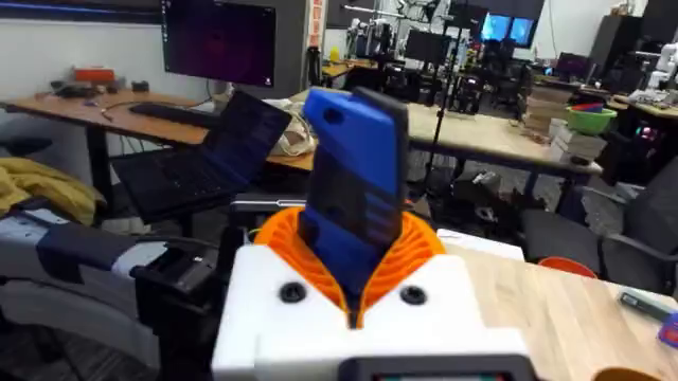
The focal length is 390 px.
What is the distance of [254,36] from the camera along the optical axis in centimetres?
169.0

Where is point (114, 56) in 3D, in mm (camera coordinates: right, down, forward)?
(-1279, -717, 2166)

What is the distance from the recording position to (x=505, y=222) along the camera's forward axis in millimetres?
2378

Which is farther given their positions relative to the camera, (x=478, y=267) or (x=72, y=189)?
(x=72, y=189)

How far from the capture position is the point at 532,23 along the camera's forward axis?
5965 mm

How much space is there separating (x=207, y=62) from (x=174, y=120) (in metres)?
0.34

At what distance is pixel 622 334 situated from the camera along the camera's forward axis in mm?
690

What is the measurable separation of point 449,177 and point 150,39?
2.26 meters

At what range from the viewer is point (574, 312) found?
2.400 ft

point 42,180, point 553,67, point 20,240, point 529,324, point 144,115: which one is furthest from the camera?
point 553,67

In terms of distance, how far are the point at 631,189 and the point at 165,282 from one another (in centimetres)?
392.9

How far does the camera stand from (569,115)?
74.73 inches

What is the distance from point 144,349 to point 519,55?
701.0 centimetres

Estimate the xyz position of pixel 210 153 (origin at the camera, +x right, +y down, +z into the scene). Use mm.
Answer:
(-364, -83, 1059)

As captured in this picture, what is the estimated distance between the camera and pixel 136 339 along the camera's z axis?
382 millimetres

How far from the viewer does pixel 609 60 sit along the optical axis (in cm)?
573.4

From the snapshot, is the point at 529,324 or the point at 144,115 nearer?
the point at 529,324
